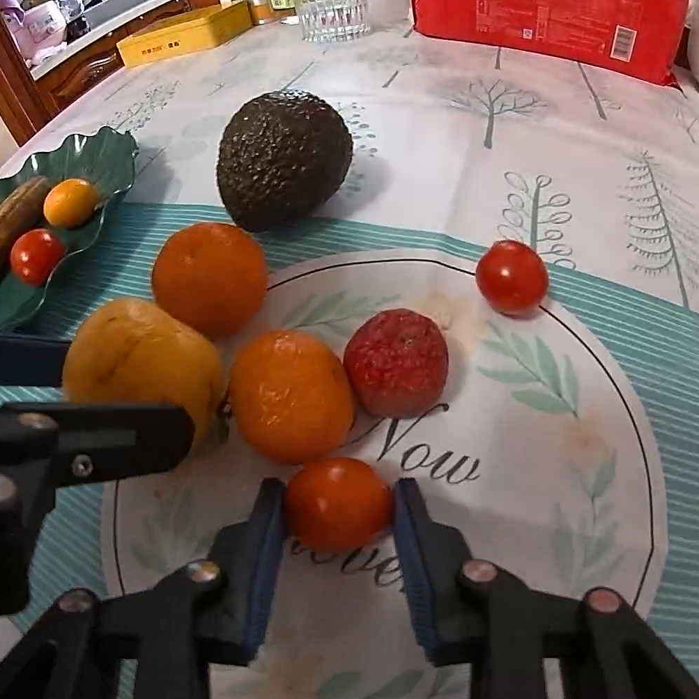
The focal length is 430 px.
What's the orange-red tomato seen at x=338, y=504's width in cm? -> About 2.8 cm
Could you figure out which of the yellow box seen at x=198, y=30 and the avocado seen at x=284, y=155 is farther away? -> The yellow box
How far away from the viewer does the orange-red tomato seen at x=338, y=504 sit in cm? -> About 10.4 cm
